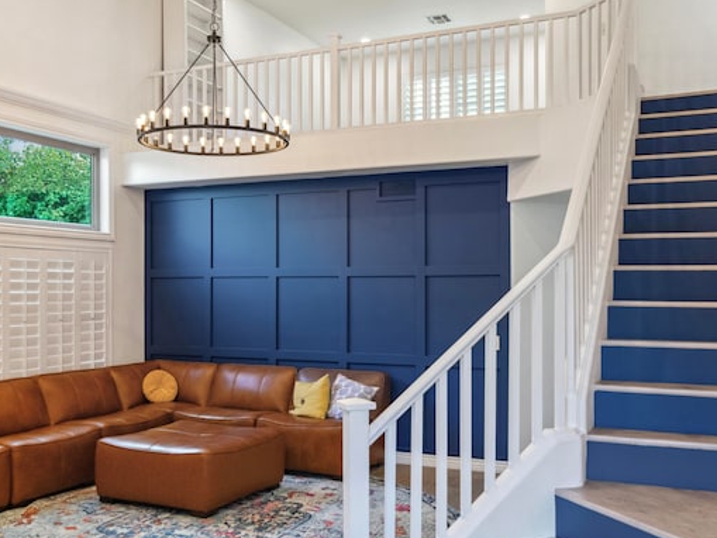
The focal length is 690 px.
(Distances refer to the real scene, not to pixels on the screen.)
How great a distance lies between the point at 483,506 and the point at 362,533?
50 cm

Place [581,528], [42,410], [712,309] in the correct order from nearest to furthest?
[581,528], [712,309], [42,410]

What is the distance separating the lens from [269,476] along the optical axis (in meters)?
4.80

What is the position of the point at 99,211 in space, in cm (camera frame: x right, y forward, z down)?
(-248, 651, -55)

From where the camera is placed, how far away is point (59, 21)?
591cm

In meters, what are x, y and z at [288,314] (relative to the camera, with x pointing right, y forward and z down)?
(-0.66, 6.40, 0.43)

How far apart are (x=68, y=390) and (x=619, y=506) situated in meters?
4.55

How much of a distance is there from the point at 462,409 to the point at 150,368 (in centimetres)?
463

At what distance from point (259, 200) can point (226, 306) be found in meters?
1.08

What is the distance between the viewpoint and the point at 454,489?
16.4 feet

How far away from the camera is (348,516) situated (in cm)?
234

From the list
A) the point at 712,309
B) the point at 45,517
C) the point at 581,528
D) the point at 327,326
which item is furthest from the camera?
the point at 327,326

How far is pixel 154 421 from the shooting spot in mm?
5762

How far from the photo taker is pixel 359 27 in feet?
29.6

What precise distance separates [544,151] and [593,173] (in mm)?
2069

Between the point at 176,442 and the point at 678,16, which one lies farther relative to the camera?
the point at 678,16

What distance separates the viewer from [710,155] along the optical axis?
4.10 m

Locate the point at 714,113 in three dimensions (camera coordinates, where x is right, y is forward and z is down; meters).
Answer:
(2.33, 4.55, -1.02)

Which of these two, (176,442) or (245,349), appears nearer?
(176,442)

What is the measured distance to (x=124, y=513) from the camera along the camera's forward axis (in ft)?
14.5

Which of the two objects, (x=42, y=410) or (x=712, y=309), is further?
(x=42, y=410)

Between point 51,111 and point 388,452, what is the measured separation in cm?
480

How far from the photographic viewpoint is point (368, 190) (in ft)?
20.1
